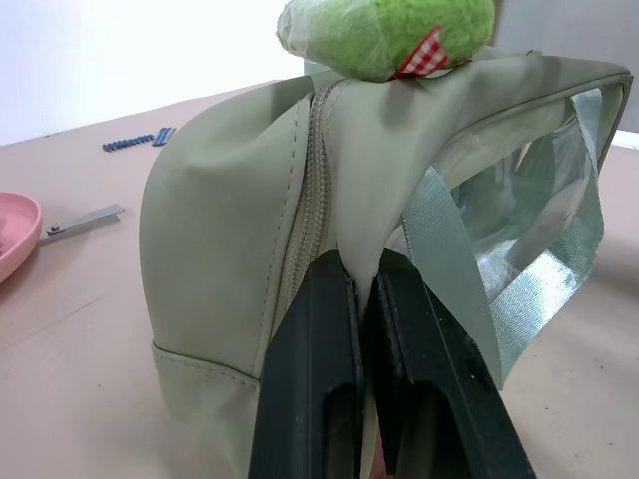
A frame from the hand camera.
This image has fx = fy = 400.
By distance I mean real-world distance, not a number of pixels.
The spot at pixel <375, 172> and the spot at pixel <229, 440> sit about 4 inches from each other.
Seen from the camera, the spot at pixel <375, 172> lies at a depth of 4 inches.
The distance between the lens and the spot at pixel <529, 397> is 8 inches.
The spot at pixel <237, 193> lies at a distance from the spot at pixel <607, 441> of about 8 inches.
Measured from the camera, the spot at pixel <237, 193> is 4 inches away.
